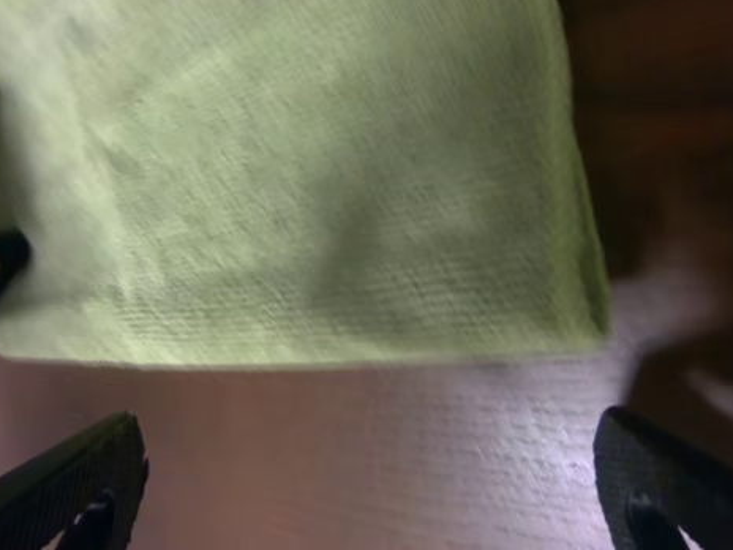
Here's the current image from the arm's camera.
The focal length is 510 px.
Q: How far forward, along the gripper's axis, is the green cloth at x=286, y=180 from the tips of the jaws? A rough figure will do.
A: 0.06m
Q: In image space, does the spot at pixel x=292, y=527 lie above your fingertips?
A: no
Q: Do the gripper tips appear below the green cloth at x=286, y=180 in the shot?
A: yes
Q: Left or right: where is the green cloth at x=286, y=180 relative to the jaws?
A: left
